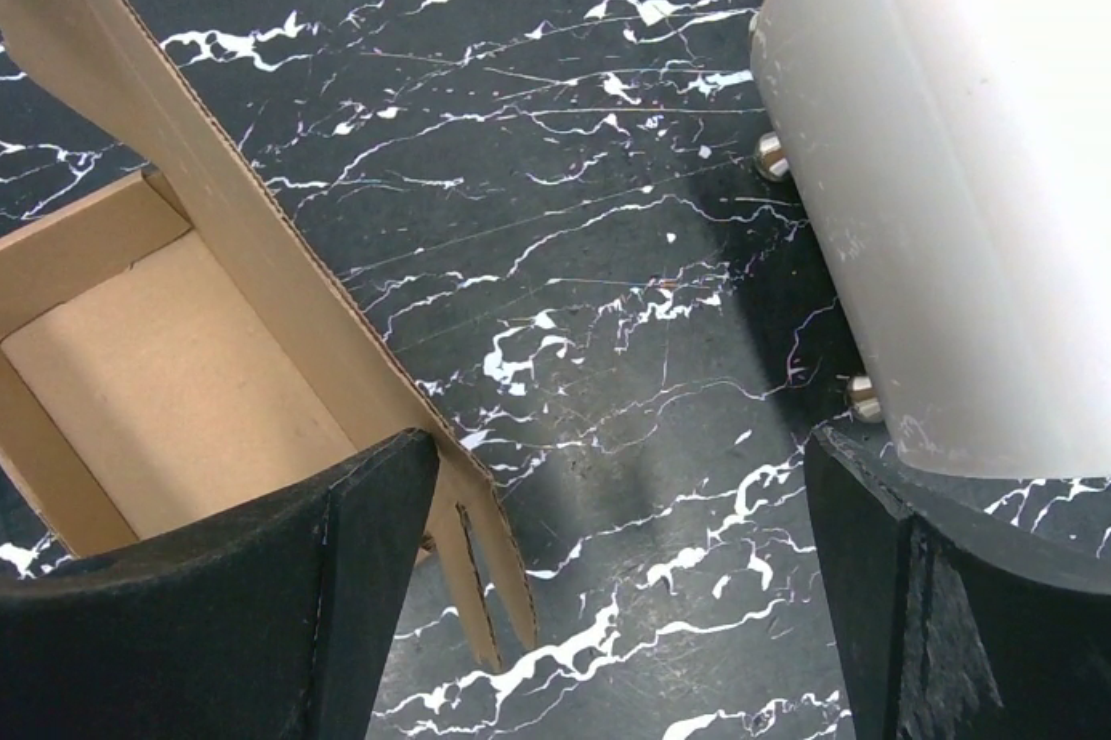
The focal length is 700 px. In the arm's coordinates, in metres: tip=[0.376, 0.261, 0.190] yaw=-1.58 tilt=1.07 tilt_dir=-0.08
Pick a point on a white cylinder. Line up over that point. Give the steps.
White cylinder: at (1054, 130)
Where the gripper would land: (579, 473)
Gap right in the image ≈ 0.092 m
Gap up in the image ≈ 0.066 m
Image right, in the arm's axes = (cos(yaw), sin(yaw)) = (cos(-1.58), sin(-1.58)) = (-0.009, -1.000)
Image up, in the arm's axes = (-sin(yaw), cos(yaw)) = (1.000, -0.009)
Move = gap right * image right + gap up * image up = 0.092 * (-0.009, -1.000) + 0.066 * (1.000, -0.009) = (0.065, -0.093) m
New position = tip + move = (0.376, 0.261) + (0.065, -0.093) = (0.441, 0.168) m
Length of the move = sqrt(0.065^2 + (-0.093)^2) = 0.113 m
Lined up before moving (within 0.02 m)? 0.113 >= 0.02, so no
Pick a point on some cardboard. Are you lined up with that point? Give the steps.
Cardboard: at (189, 378)
Where the gripper would land: (579, 473)
Gap right in the image ≈ -0.168 m
Gap up in the image ≈ 0.040 m
Image right, in the arm's axes = (cos(yaw), sin(yaw)) = (cos(-1.58), sin(-1.58)) = (-0.009, -1.000)
Image up, in the arm's axes = (-sin(yaw), cos(yaw)) = (1.000, -0.009)
Move = gap right * image right + gap up * image up = -0.168 * (-0.009, -1.000) + 0.040 * (1.000, -0.009) = (0.042, 0.168) m
New position = tip + move = (0.376, 0.261) + (0.042, 0.168) = (0.418, 0.429) m
Length of the move = sqrt(0.042^2 + 0.168^2) = 0.173 m
Lined up (within 0.02 m)? 0.173 >= 0.02, so no
